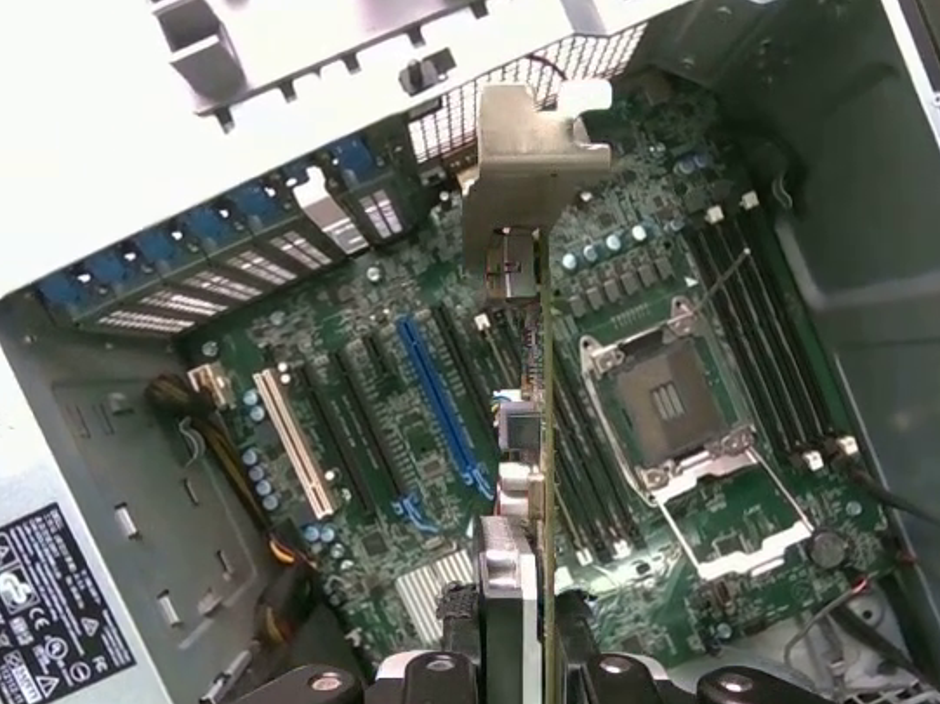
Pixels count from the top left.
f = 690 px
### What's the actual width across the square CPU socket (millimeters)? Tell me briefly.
Something like 49 mm.

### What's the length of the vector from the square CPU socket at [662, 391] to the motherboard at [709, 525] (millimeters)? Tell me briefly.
They're about 81 mm apart.

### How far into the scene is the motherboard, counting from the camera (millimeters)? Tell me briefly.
Close to 385 mm.

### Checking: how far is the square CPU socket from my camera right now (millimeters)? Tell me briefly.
Somewhere near 378 mm.

